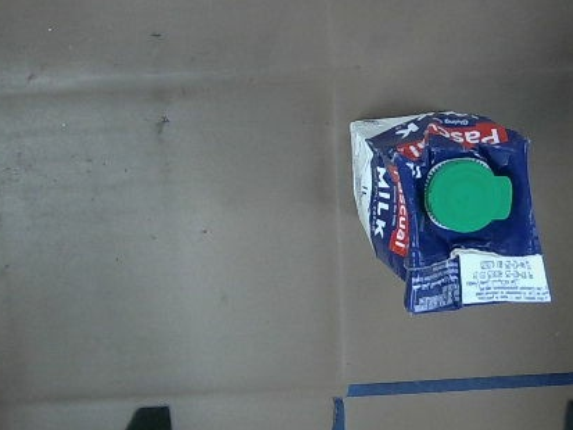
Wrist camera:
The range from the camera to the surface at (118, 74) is 17.7 in.
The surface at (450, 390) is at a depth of 19.5 in.
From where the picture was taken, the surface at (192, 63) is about 17.6 in away.
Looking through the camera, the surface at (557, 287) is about 18.7 in away.
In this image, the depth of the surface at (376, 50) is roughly 17.4 in.
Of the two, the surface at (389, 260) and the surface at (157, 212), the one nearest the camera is the surface at (389, 260).
